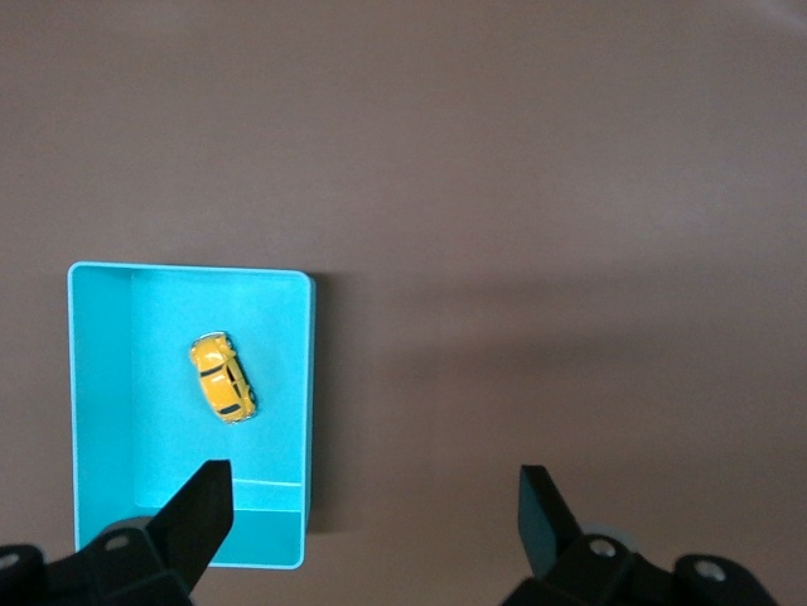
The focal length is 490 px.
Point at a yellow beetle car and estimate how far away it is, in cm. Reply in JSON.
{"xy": [228, 392], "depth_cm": 56.4}
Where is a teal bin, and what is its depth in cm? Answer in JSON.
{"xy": [146, 428], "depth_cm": 60.2}
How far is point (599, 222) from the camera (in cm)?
59.8
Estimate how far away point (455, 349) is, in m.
0.606
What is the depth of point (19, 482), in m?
0.601
